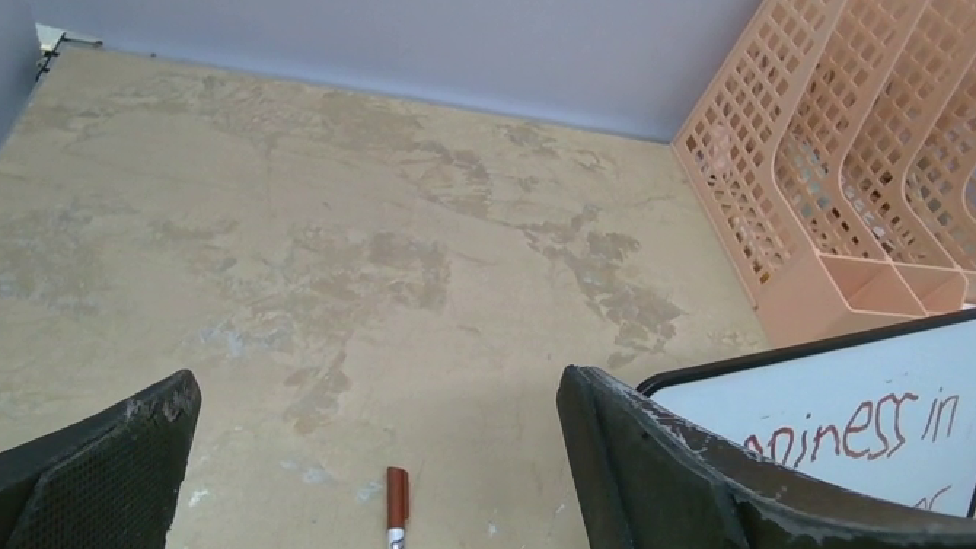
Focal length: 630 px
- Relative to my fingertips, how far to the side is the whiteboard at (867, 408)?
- right by 25.4 centimeters
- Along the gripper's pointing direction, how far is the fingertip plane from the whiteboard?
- 9.6 centimeters
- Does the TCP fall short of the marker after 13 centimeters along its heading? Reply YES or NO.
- NO
